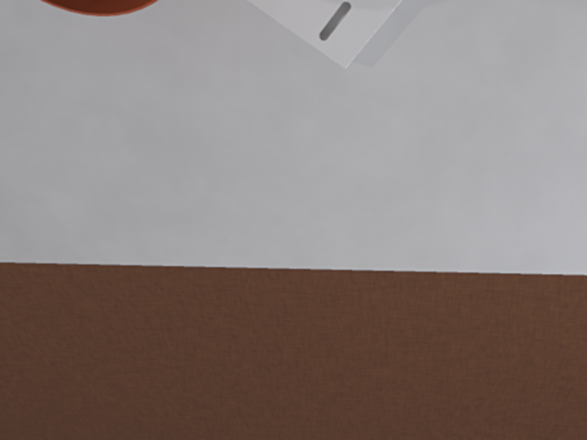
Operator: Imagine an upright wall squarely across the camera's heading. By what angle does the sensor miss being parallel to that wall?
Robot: ~47°.
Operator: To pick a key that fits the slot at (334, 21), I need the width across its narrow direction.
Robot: ~5 mm.
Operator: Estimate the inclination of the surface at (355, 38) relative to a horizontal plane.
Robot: ~0°.
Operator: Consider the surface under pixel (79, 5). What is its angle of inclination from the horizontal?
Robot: ~89°.
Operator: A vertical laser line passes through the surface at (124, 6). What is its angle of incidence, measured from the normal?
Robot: ~89°.
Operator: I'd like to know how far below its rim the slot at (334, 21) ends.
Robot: ~6 mm.
